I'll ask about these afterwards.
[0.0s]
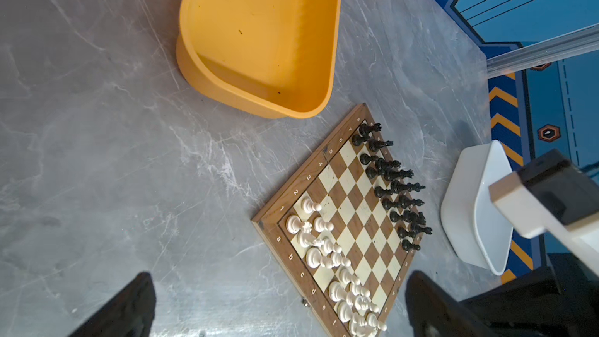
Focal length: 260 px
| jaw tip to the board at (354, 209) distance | 28.2 centimeters |
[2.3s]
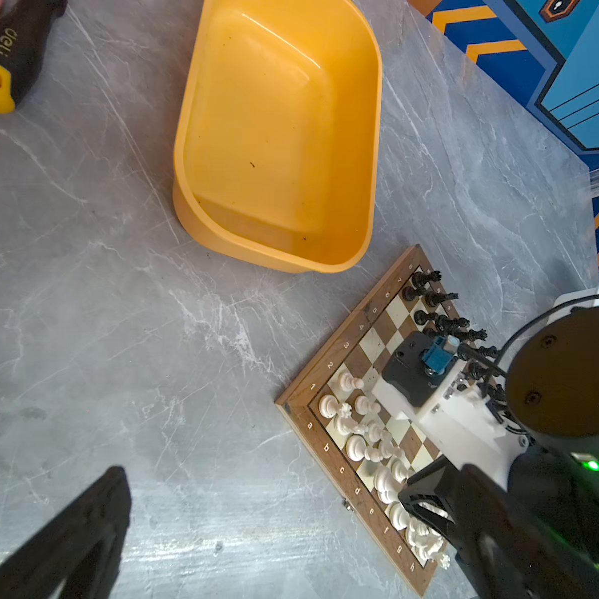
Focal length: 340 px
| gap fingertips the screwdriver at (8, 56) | 27.1 centimeters |
